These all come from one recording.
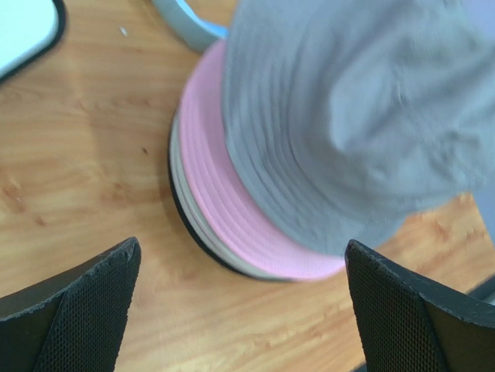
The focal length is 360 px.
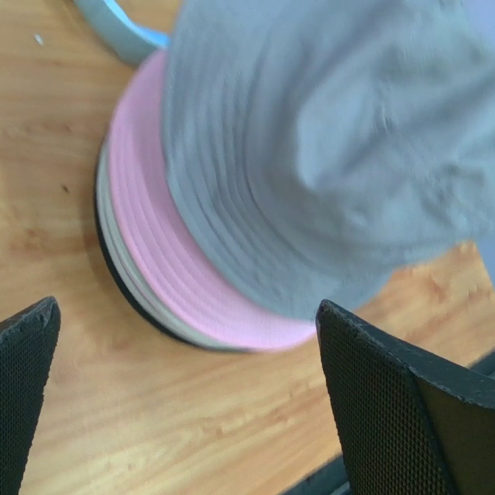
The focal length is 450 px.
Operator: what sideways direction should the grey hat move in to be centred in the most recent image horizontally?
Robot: left
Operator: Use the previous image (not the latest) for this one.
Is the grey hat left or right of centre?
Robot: right
